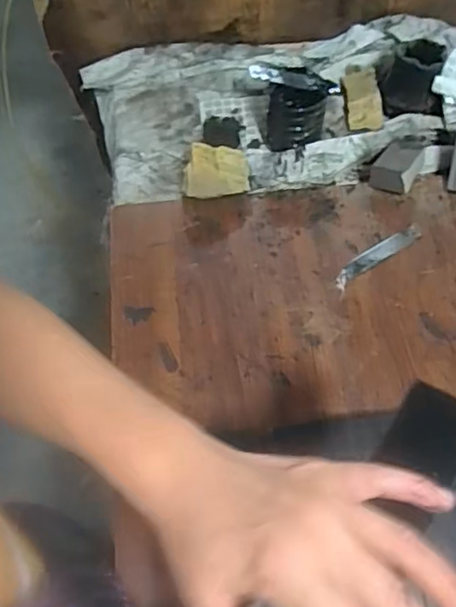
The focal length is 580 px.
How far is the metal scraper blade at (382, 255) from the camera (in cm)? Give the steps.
Endpoints: (335, 282), (416, 229)
True span ≈ 9.9 cm
Apparent span = √((416 − 335)² + (282 − 229)²) = 97 px
Distance from the camera = focal length × true span / apparent span = 580 × 9.9 / 97 = 59.2 cm
